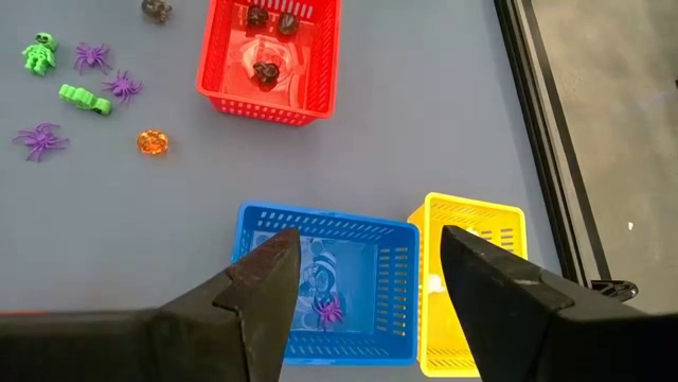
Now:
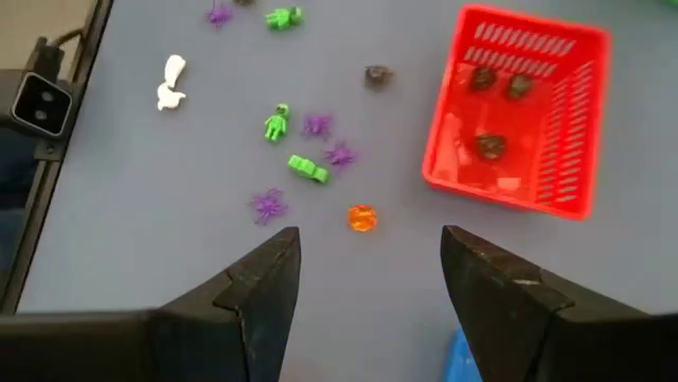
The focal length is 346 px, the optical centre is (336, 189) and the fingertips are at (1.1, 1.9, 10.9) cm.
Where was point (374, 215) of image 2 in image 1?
[165, 138]
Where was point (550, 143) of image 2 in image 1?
[314, 69]
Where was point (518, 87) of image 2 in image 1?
[287, 25]
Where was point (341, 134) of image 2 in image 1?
[122, 66]
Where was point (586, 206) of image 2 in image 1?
[331, 106]
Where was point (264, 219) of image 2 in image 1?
[37, 154]
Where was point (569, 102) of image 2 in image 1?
[322, 35]
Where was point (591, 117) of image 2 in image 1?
[332, 42]
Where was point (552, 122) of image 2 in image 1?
[314, 53]
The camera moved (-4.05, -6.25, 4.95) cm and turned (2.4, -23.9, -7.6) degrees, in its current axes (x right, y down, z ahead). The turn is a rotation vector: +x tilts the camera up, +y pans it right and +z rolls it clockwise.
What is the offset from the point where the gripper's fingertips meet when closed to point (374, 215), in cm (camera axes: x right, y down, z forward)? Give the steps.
In image 1: (165, 138)
Lens distortion: small
With the camera's turn undone = (165, 138) rotated by (-2.4, 23.9, 7.6) degrees = (328, 146)
Parallax in y = 146 - 215 = -69 px
Pixels from centre = 146 - 189 = -43 px
Depth = (focal length · move down - pixels from centre · move ahead) / parallax = (346 · (-6.25) - (-43) · 4.95) / (-69) = (-2162.5 - (-212.85)) / (-69) = -1949.65 / (-69) = 28.3 cm
Right of the camera = (x - centre x) · depth / focal length = (374 - 336) · 28.3 / 346 = 3.1 cm
Down from the camera = (y - centre y) · depth / focal length = (215 - 189) · 28.3 / 346 = 2.1 cm
Offset = (right, down, depth) - fingertips = (3.1, 2.1, 28.3) - (1.1, 1.9, 10.9) = (2.0, 0.2, 17.4) cm
Between the fingers? no
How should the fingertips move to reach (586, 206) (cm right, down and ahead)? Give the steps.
In image 1: (331, 106)
Lens distortion: small
With the camera's turn undone = (331, 106) rotated by (-2.4, 23.9, 7.6) degrees = (494, 125)
Parallax in x = 494 - 586 = -92 px
Pixels from centre = 494 - 336 = 158 px
Depth = (focal length · move right - pixels from centre · move ahead) / parallax = (346 · (-4.05) - 158 · 4.95) / (-92) = (-1401.3 - 782.1) / (-92) = -2183.4 / (-92) = 23.7 cm
Right of the camera ≈ 17.3 cm
Down from the camera ≈ 1.2 cm
Offset = (right, down, depth) - fingertips = (17.3, 1.2, 23.7) - (1.1, 1.9, 10.9) = (16.2, -0.7, 12.8) cm
Between the fingers? no
